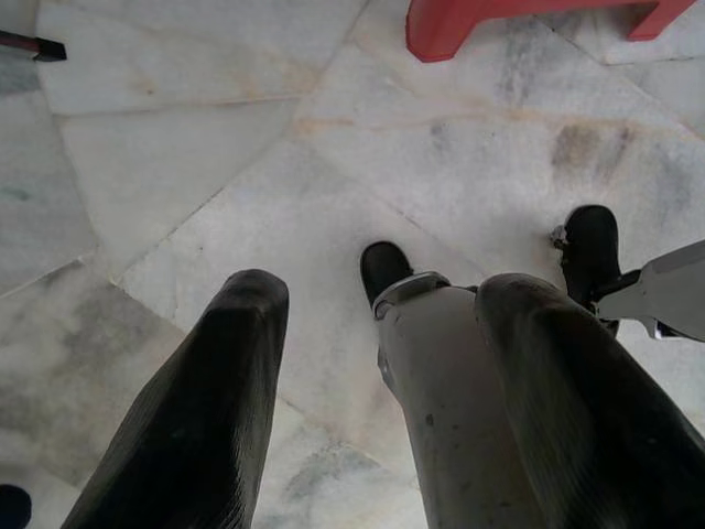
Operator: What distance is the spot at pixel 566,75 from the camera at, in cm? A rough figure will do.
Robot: 60 centimeters.
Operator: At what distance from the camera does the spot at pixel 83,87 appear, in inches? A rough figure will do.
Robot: 23 inches.
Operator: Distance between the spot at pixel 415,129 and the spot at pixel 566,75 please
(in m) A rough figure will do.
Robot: 0.21 meters.
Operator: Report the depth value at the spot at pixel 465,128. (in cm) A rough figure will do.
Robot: 61 centimeters.
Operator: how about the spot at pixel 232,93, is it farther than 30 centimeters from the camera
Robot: Yes.
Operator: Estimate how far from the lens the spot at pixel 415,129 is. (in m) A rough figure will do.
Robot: 0.61 meters.
